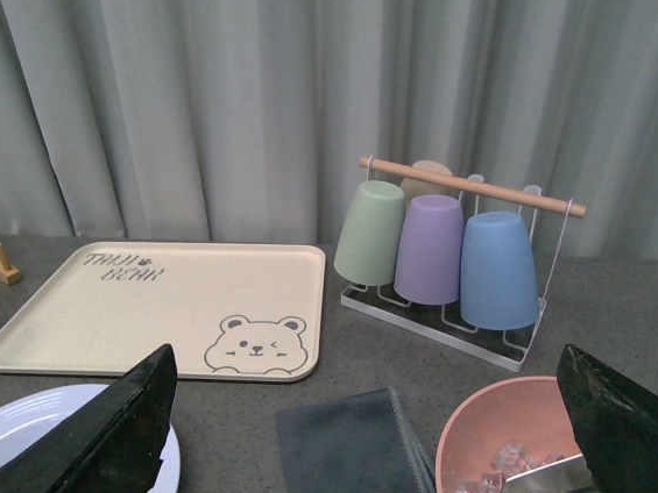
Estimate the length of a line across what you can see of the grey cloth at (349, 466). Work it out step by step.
True size ≈ 12.1 cm
Edge pixels: (286, 480), (423, 450)
Size in pixels = √((423 - 286)² + (480 - 450)²) = 140 px
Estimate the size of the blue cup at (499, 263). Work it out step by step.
True size ≈ 11.7 cm
Edge pixels: (499, 212), (499, 329)
Size in pixels = 329 - 212 = 117 px
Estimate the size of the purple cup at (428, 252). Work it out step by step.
True size ≈ 11.8 cm
Edge pixels: (425, 303), (433, 194)
Size in pixels = √((433 - 425)² + (303 - 194)²) = 109 px
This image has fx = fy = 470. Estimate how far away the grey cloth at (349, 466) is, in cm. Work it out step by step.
Depth = focal length · true size / size in pixels = 470 · 12.1 / 140 = 40.6 cm
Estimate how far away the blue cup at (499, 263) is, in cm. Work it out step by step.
Depth = focal length · true size / size in pixels = 470 · 11.7 / 117 = 47.0 cm
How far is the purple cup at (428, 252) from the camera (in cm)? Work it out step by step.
Depth = focal length · true size / size in pixels = 470 · 11.8 / 109 = 50.9 cm
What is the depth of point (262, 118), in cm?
64.1
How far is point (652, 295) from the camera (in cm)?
62.3
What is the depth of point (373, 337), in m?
0.554
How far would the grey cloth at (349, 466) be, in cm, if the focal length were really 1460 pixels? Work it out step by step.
Depth = focal length · true size / size in pixels = 1460 · 12.1 / 140 = 126.2 cm
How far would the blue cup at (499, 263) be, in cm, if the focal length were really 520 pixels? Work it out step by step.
Depth = focal length · true size / size in pixels = 520 · 11.7 / 117 = 52.0 cm
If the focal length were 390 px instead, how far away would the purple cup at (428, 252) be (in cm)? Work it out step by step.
Depth = focal length · true size / size in pixels = 390 · 11.8 / 109 = 42.2 cm
